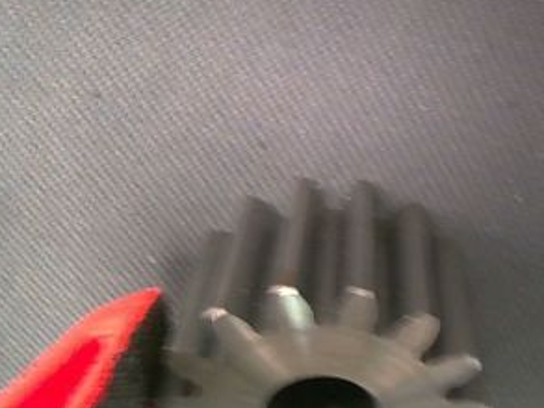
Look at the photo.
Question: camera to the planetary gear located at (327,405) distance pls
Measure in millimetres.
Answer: 89 millimetres

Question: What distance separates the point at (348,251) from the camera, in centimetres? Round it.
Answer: 8 centimetres

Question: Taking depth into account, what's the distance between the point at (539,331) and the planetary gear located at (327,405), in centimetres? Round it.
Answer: 4 centimetres

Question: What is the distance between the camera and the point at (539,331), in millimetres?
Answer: 112 millimetres

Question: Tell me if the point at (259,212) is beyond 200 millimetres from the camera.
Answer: nope

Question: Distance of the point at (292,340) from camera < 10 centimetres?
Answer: yep

